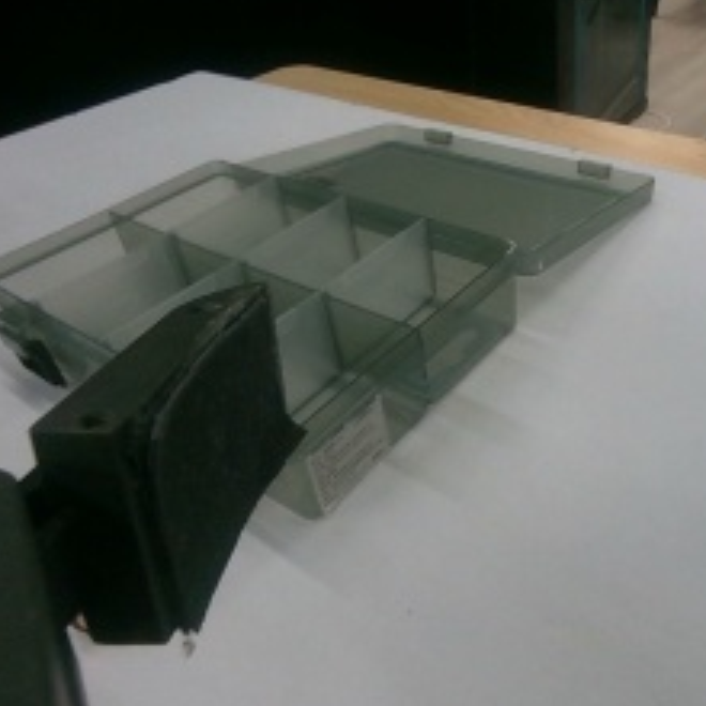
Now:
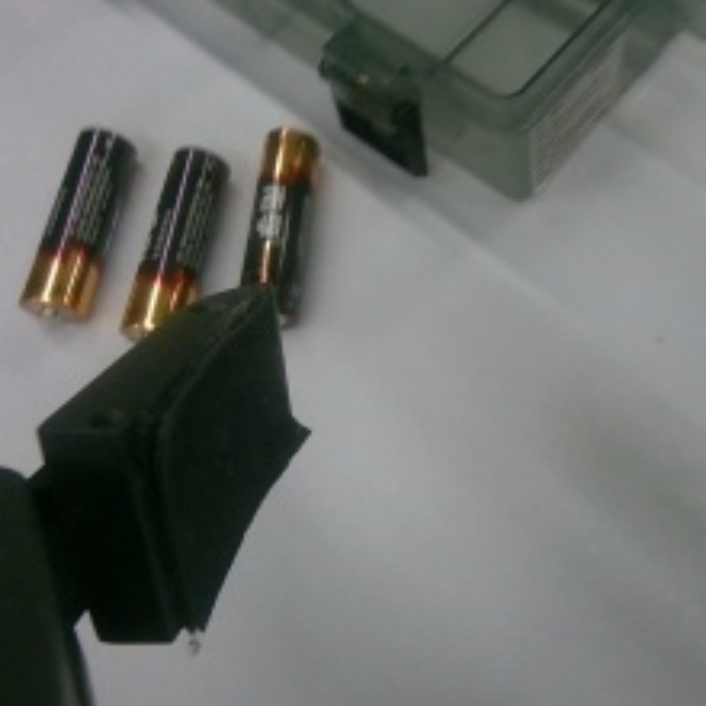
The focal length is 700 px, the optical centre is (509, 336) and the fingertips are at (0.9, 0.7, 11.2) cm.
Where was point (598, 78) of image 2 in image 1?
[366, 427]
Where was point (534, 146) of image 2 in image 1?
[313, 471]
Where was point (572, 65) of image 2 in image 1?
[339, 415]
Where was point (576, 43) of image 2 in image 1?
[340, 399]
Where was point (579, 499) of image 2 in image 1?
out of view
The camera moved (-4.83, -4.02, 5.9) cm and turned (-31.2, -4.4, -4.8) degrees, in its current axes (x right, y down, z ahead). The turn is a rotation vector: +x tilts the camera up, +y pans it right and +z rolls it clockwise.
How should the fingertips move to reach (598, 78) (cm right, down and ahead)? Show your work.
In image 1: (366, 427)
Lens distortion: small
Corrected for the turn = (366, 427) rotated by (31.2, 4.4, 4.8) degrees = (422, 18)
Parallax in x = 422 − 598 = -176 px
Pixels from centre = 422 − 509 = -87 px
Depth = (focal length × move right − pixels from centre × move ahead) ÷ parallax = (700 × (-4.83) − (-87) × 5.9) ÷ (-176) = (-3381 − (-513.3)) ÷ (-176) = -2867.7 ÷ (-176) = 16.3 cm
Right of the camera = (x − centre x) × depth ÷ focal length = (598 − 509) × 16.3 ÷ 700 = 2.1 cm
Down from the camera = (y − centre y) × depth ÷ focal length = (78 − 336) × 16.3 ÷ 700 = -6.0 cm
Offset = (right, down, depth) − fingertips = (2.1, -6.0, 16.3) − (0.9, 0.7, 11.2) = (1.2, -6.7, 5.1) cm
Between the fingers? no
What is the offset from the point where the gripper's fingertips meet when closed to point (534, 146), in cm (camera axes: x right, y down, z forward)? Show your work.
In image 1: (313, 471)
Lens distortion: small
Corrected for the turn = (313, 471) rotated by (31.2, 4.4, 4.8) degrees = (368, 63)
Parallax in x = 368 − 534 = -166 px
Pixels from centre = 368 − 509 = -141 px
Depth = (focal length × move right − pixels from centre × move ahead) ÷ parallax = (700 × (-4.83) − (-141) × 5.9) ÷ (-166) = (-3381 − (-831.9)) ÷ (-166) = -2549.1 ÷ (-166) = 15.4 cm
Right of the camera = (x − centre x) × depth ÷ focal length = (534 − 509) × 15.4 ÷ 700 = 0.6 cm
Down from the camera = (y − centre y) × depth ÷ focal length = (146 − 336) × 15.4 ÷ 700 = -4.2 cm
Offset = (right, down, depth) − fingertips = (0.6, -4.2, 15.4) − (0.9, 0.7, 11.2) = (-0.3, -4.9, 4.2) cm
Between the fingers? no
